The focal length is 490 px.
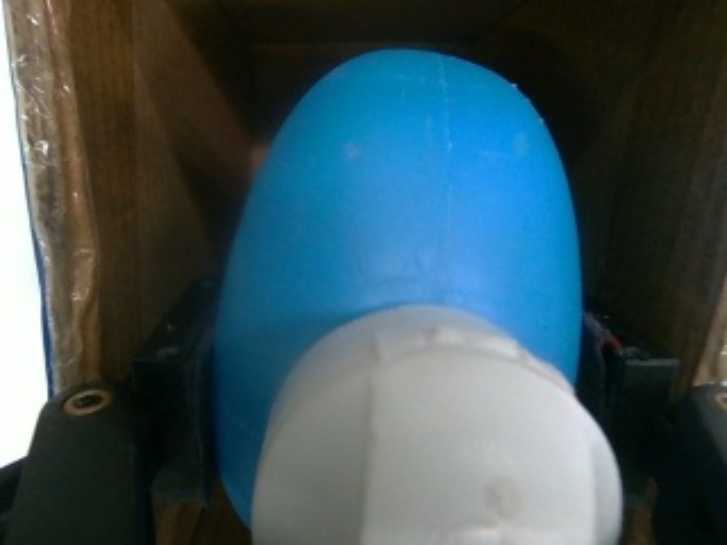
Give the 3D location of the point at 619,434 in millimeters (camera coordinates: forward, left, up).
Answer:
(75, -38, -24)

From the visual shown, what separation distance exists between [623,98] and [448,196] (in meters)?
0.06

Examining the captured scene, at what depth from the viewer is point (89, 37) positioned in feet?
0.21

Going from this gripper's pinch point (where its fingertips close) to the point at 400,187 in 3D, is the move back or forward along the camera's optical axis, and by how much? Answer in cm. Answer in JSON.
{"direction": "back", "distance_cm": 4.5}

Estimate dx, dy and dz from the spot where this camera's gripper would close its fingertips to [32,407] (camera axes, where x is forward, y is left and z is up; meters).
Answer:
(0.116, 0.165, -0.060)

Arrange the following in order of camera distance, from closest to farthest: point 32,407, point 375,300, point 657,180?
point 375,300 → point 657,180 → point 32,407

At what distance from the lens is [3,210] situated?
0.687 feet

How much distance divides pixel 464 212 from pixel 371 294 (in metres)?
0.02

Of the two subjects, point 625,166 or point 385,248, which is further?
point 625,166

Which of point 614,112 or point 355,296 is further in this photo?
point 614,112

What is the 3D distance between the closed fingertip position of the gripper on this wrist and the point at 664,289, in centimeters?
5.7

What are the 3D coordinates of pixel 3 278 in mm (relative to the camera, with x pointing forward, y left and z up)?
(216, 168, -3)

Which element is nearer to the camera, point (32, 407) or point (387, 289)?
point (387, 289)

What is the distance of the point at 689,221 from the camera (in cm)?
8.2

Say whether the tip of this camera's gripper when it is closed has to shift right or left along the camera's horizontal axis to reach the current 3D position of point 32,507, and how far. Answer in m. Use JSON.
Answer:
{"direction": "left", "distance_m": 0.038}

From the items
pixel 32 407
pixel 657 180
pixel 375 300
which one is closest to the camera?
pixel 375 300

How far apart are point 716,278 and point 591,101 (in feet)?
0.18

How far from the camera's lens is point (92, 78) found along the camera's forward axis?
66 mm

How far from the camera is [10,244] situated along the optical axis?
213mm

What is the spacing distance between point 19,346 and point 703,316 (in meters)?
0.26

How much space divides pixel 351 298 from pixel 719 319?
0.05 m

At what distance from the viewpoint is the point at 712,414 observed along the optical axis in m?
0.07

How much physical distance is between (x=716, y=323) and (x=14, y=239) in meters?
0.25

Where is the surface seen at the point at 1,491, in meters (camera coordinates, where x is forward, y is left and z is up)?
(0.061, 0.047, -0.029)

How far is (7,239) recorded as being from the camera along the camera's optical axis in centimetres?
21.2

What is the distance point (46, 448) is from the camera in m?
0.06

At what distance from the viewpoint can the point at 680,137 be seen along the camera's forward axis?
84mm
